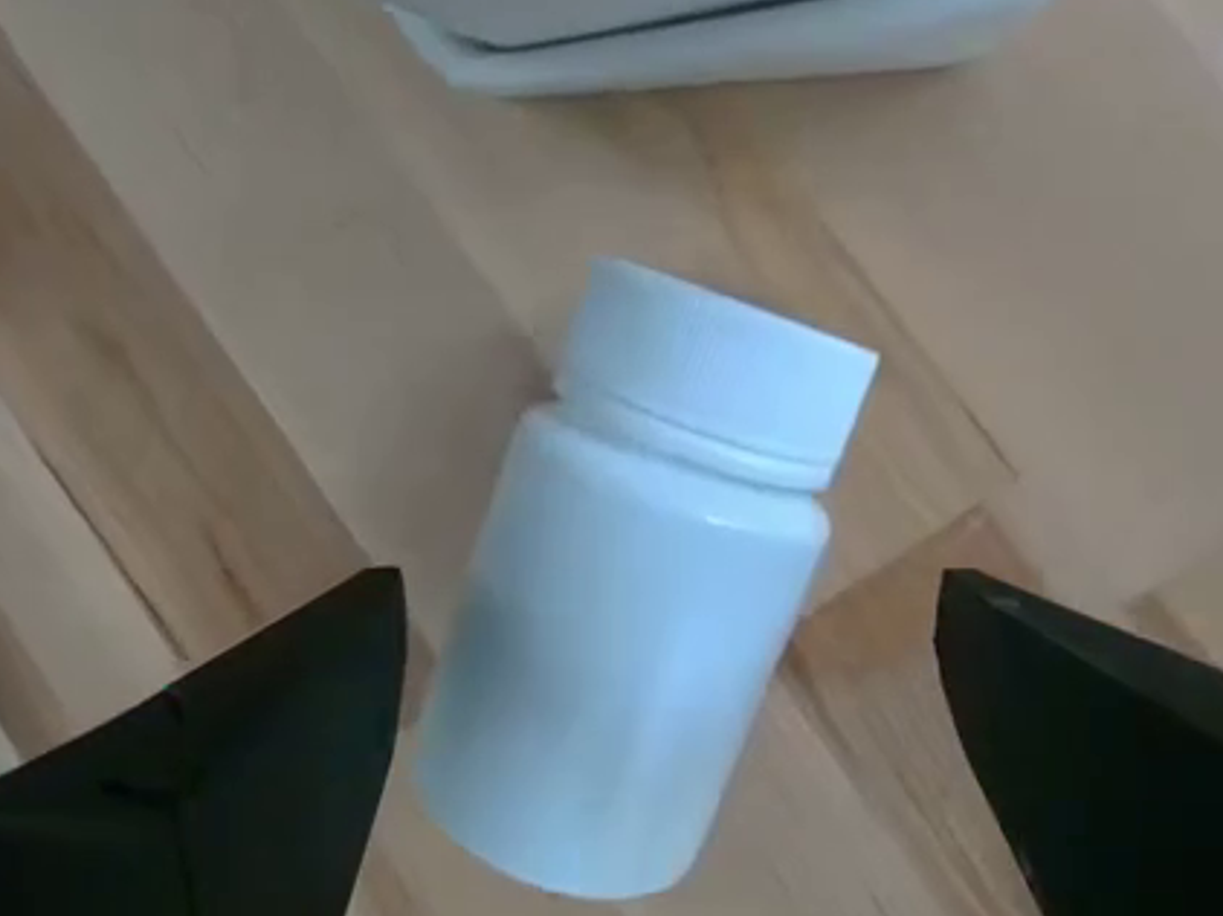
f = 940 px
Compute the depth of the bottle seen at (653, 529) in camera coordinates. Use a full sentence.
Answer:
In camera coordinates, the bottle seen at (653, 529) has a depth of 9.8 cm.
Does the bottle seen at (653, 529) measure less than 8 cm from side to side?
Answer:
yes
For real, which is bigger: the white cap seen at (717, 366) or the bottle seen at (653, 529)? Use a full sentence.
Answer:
Taking the white cap seen at (717, 366) and the bottle seen at (653, 529) at their real sizes, the bigger is the bottle.
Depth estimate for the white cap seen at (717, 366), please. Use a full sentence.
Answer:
From where the picture was taken, the white cap seen at (717, 366) is about 9.5 cm away.
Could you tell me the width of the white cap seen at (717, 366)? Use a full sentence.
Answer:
The white cap seen at (717, 366) is roughly 1.4 cm across.
